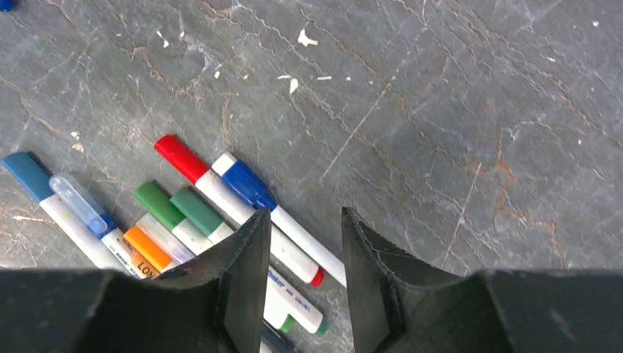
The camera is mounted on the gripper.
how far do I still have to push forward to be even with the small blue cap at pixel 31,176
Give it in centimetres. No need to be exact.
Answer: 3 cm
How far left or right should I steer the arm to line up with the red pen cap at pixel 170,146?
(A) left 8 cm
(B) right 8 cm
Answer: (A) left 8 cm
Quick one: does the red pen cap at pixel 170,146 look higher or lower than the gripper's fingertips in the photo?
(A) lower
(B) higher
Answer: (B) higher
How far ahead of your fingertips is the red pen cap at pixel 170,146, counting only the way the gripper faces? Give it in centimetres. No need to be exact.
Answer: 4 cm
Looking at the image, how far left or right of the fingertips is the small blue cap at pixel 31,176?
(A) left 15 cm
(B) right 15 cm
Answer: (A) left 15 cm
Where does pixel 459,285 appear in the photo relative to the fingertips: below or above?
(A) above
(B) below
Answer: (B) below
